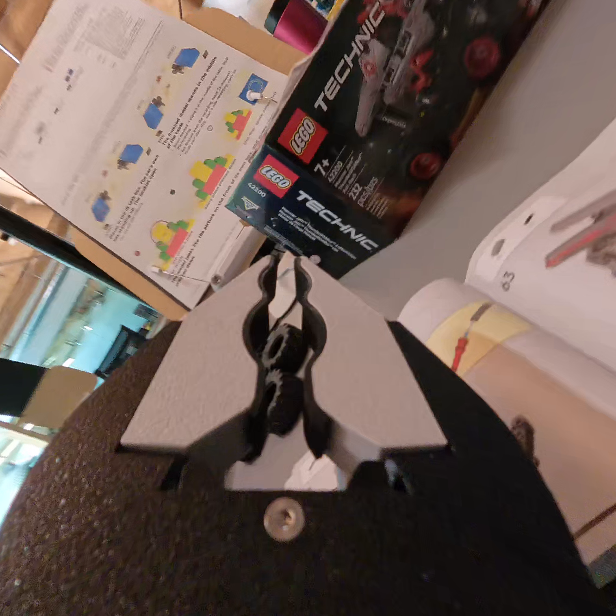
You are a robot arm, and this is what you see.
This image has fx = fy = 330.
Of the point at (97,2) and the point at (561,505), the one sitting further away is the point at (97,2).
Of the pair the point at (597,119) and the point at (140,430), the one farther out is the point at (597,119).
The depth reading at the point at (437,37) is 25.8 centimetres.
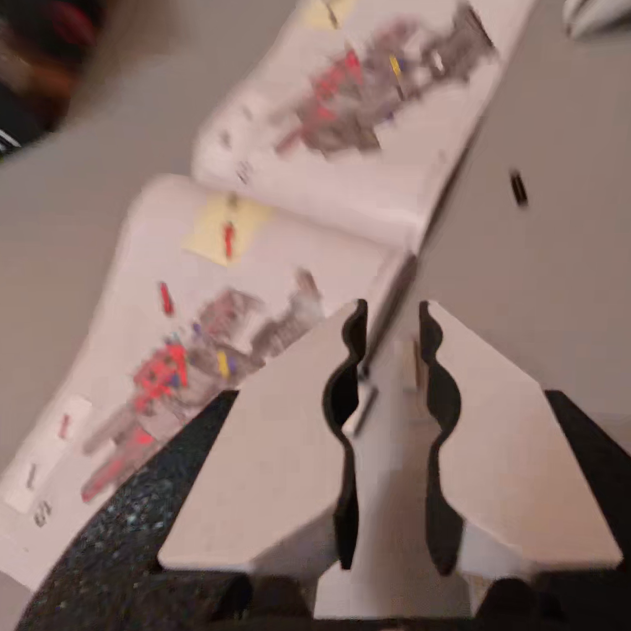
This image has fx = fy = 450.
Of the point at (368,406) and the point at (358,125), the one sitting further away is the point at (358,125).
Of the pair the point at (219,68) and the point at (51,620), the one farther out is the point at (219,68).
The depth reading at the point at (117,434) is 21.4 centimetres.
